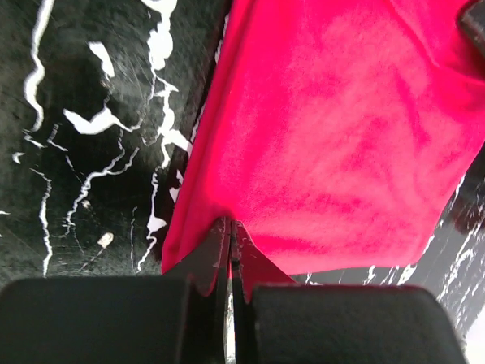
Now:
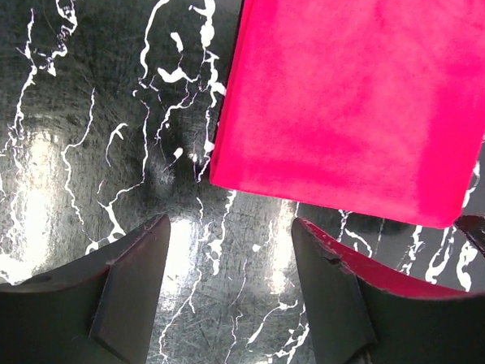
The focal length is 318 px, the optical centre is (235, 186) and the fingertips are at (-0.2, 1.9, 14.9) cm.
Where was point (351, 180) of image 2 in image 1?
[335, 246]
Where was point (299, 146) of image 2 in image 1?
[283, 216]
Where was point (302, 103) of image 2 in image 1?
[296, 161]
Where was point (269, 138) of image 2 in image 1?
[247, 211]
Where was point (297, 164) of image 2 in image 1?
[277, 238]
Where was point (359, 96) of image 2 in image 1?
[362, 145]
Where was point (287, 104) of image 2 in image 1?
[278, 164]
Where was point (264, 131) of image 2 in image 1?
[242, 202]
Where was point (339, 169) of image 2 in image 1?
[324, 235]
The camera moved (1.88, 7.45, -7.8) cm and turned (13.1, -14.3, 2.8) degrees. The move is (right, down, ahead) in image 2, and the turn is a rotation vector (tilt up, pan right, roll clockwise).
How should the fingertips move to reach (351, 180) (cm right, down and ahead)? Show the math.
In image 1: (335, 246)
Lens distortion: small
With the camera's turn undone = (335, 246) rotated by (-13.1, 14.3, -2.8) degrees = (450, 332)
Disparity in y = 332 - 180 = 152 px
Pixels from centre = 332 - 186 = 146 px
Depth = (focal length · move down - pixels from centre · move ahead) / disparity = (318 · 7.45 - 146 · (-7.8)) / 152 = (2369.1 - (-1138.8)) / 152 = 3507.9 / 152 = 23.1 cm
Right of the camera = (x - centre x) · depth / focal length = (351 - 235) · 23.1 / 318 = 8.4 cm
Down from the camera = (y - centre y) · depth / focal length = (180 - 186) · 23.1 / 318 = -0.4 cm
From the fingertips = (right, down, depth) - fingertips = (8.4, -0.4, 23.1) - (-0.2, 1.9, 14.9) = (8.6, -2.3, 8.2) cm
Would the fingertips close on that exact spot? no
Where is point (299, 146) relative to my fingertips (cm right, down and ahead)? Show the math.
In image 1: (283, 216)
Lens distortion: small
With the camera's turn undone = (283, 216) rotated by (-13.1, 14.3, -2.8) degrees = (378, 293)
Disparity in y = 293 - 146 = 147 px
Pixels from centre = 293 - 186 = 107 px
Depth = (focal length · move down - pixels from centre · move ahead) / disparity = (318 · 7.45 - 107 · (-7.8)) / 147 = (2369.1 - (-834.6)) / 147 = 3203.7 / 147 = 21.8 cm
Right of the camera = (x - centre x) · depth / focal length = (299 - 235) · 21.8 / 318 = 4.4 cm
Down from the camera = (y - centre y) · depth / focal length = (146 - 186) · 21.8 / 318 = -2.7 cm
From the fingertips = (right, down, depth) - fingertips = (4.4, -2.7, 21.8) - (-0.2, 1.9, 14.9) = (4.6, -4.6, 6.9) cm
Would the fingertips close on that exact spot? no
